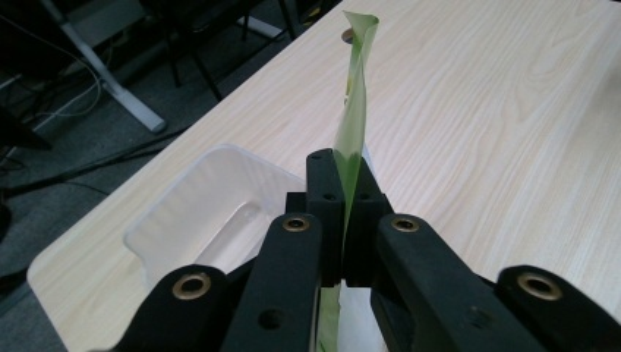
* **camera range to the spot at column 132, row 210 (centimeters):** 39
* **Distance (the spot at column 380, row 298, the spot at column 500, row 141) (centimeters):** 36
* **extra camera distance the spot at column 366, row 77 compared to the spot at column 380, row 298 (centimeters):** 38
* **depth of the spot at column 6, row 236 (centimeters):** 123
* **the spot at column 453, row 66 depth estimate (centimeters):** 45
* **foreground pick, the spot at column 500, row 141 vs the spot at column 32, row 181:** spot at column 500, row 141
